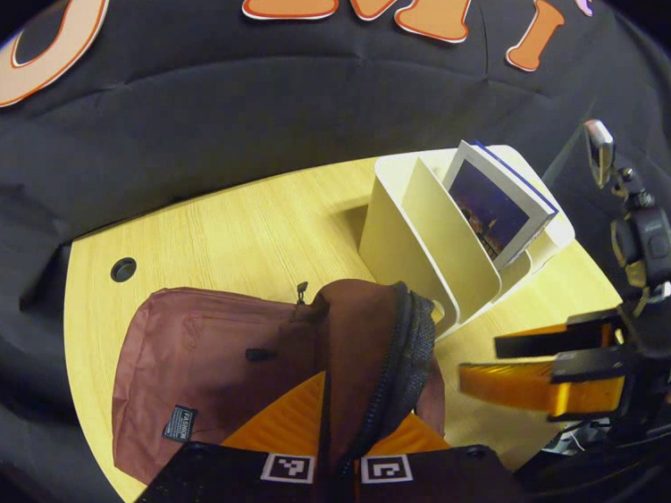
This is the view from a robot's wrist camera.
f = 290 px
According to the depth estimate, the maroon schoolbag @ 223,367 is 283 millimetres from the camera.
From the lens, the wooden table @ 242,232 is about 501 millimetres away.
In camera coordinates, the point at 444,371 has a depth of 376 millimetres.
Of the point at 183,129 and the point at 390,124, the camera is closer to the point at 183,129.
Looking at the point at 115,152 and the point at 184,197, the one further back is the point at 184,197.
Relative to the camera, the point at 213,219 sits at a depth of 513 millimetres.
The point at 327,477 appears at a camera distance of 64 millimetres.
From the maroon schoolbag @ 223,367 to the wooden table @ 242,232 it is 292 millimetres.
